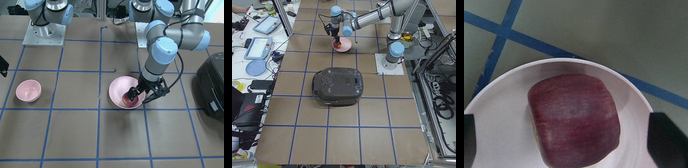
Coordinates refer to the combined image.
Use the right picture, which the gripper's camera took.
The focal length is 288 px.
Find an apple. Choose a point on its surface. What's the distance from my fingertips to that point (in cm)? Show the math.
Where the fingertips would meet: pixel (560, 121), depth ≈ 15.9 cm
Apple: pixel (574, 120), depth ≈ 20.7 cm
Forward = object depth - fingertip depth = 20.7 - 15.9 = 4.8 cm
Right of the fingertips ≈ 1.3 cm
Down from the fingertips ≈ 1.1 cm
Distance = √(forward² + right² + down²) = √(4.8² + 1.3² + 1.1²) = 5.1 cm
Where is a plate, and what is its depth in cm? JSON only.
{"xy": [497, 152], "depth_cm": 27.9}
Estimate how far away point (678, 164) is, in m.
0.112
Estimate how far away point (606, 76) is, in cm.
25.7
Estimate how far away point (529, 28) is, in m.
0.265
